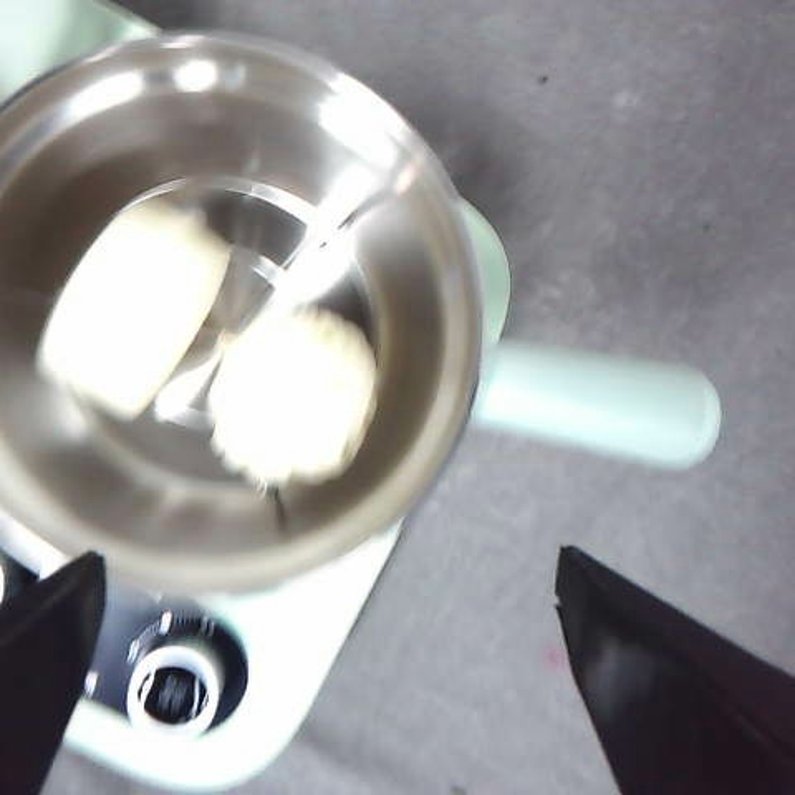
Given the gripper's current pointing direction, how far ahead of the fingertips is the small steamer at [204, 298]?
In the gripper's forward direction, the gap from the tips to the small steamer at [204, 298] measures 4.4 inches.
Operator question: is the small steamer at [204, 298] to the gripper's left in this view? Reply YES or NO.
YES
